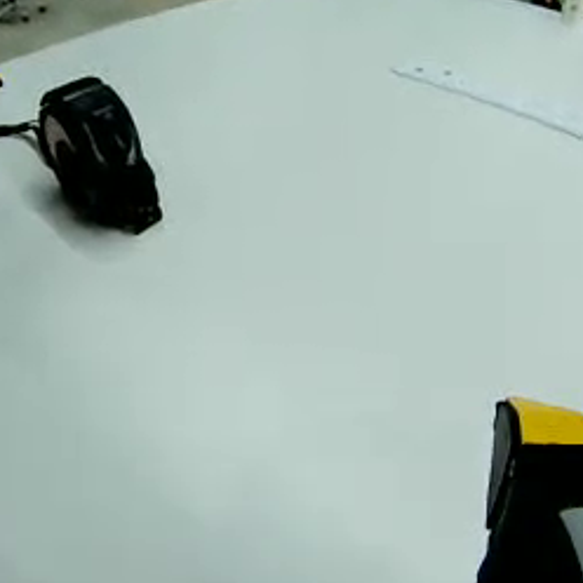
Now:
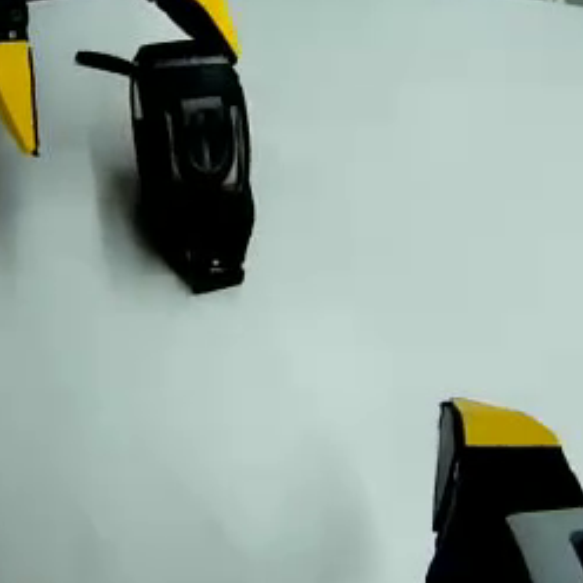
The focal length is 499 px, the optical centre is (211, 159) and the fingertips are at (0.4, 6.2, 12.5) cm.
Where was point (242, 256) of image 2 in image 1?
[156, 199]
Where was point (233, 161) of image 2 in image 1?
[132, 140]
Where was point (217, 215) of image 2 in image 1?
[130, 181]
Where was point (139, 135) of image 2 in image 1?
[56, 156]
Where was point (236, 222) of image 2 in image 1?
[144, 180]
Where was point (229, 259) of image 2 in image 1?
[149, 204]
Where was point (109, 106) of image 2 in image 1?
[12, 157]
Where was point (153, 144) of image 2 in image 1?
[79, 150]
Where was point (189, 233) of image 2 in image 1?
[119, 196]
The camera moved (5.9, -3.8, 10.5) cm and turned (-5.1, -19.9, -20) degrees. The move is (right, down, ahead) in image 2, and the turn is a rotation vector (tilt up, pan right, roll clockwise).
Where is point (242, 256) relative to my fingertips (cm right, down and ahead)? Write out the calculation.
Match in image 1: (156, 199)
Lens distortion: small
Without the rotation = (156, 199) rotated by (5.1, 19.9, 20) degrees = (325, 164)
Disparity in y = 164 - 256 = -92 px
Pixels from centre = 164 - 159 = 5 px
Depth = (focal length * move down - pixels from centre * move ahead) / disparity = (499 * (-3.8) - 5 * 10.5) / (-92) = (-1896.2 - 52.5) / (-92) = -1948.7 / (-92) = 21.2 cm
Right of the camera = (x - centre x) * depth / focal length = (242 - 211) * 21.2 / 499 = 1.3 cm
Down from the camera = (y - centre y) * depth / focal length = (256 - 159) * 21.2 / 499 = 4.1 cm
From the fingertips = (right, down, depth) - fingertips = (1.3, 4.1, 21.2) - (0.4, 6.2, 12.5) = (0.9, -2.1, 8.7) cm
Is that point where the fingertips would close? no
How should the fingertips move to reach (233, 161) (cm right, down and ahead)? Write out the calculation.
Match in image 1: (132, 140)
Lens distortion: small
Without the rotation = (132, 140) rotated by (5.1, 19.9, 20) degrees = (323, 100)
Disparity in x = 323 - 233 = 90 px
Pixels from centre = 323 - 211 = 112 px
Depth = (focal length * move right - pixels from centre * move ahead) / disparity = (499 * 5.9 - 112 * 10.5) / 90 = (2944.1 - 1176) / 90 = 1768.1 / 90 = 19.6 cm
Right of the camera = (x - centre x) * depth / focal length = (233 - 211) * 19.6 / 499 = 0.9 cm
Down from the camera = (y - centre y) * depth / focal length = (161 - 159) * 19.6 / 499 = 0.1 cm
From the fingertips = (right, down, depth) - fingertips = (0.9, 0.1, 19.6) - (0.4, 6.2, 12.5) = (0.5, -6.1, 7.1) cm
Is that point where the fingertips would close? no
